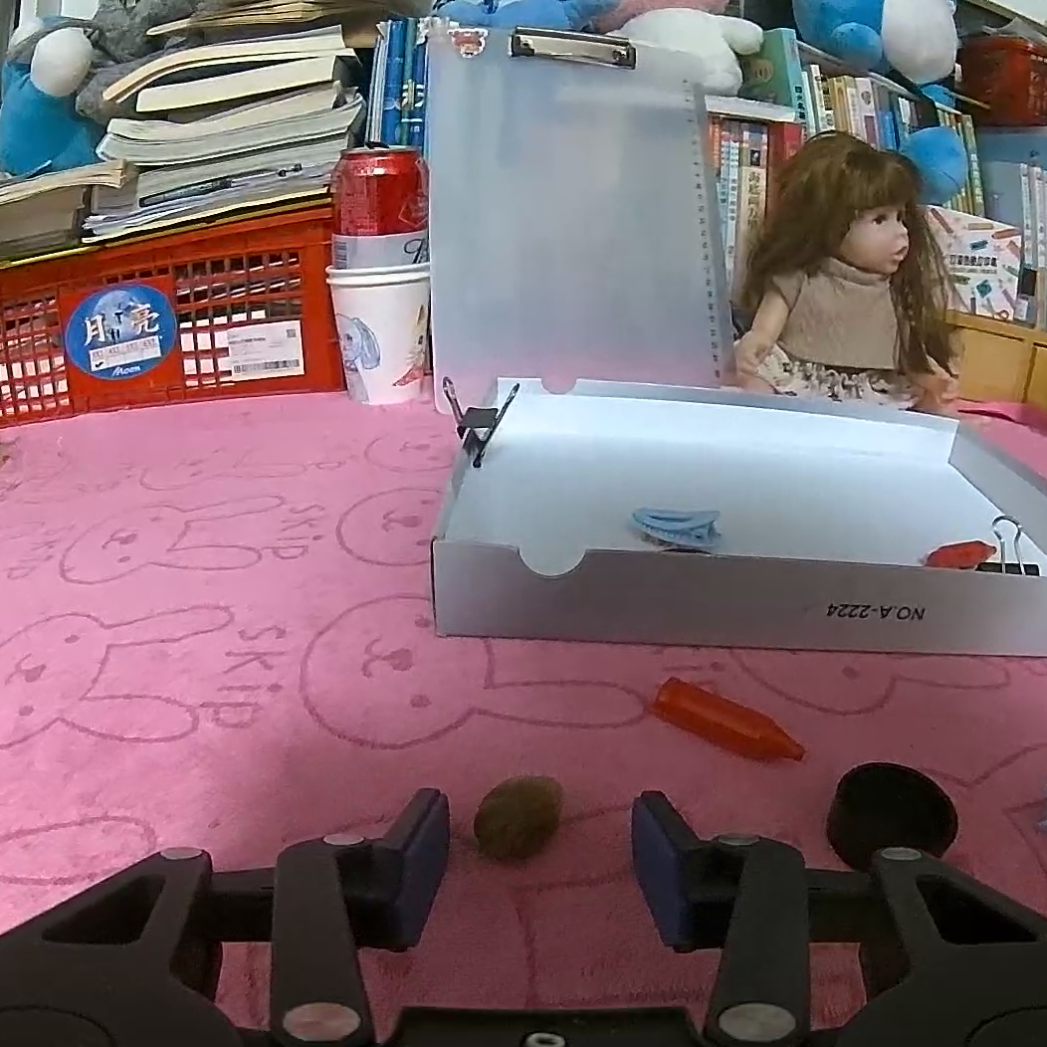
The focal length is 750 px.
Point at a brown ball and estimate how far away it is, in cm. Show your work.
Pixel: (518, 815)
Edges: (475, 819), (559, 819)
Apparent size = 559 - 475 = 84 px
Actual size ~ 2.0 cm
Distance = focal length * actual size / apparent size = 750 * 2.0 / 84 = 17.9 cm
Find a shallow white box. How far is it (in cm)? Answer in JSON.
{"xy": [833, 501], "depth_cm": 35.8}
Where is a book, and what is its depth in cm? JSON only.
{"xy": [252, 56], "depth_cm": 38.9}
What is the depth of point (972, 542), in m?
0.303
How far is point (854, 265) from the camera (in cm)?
47.4
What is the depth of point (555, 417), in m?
0.425
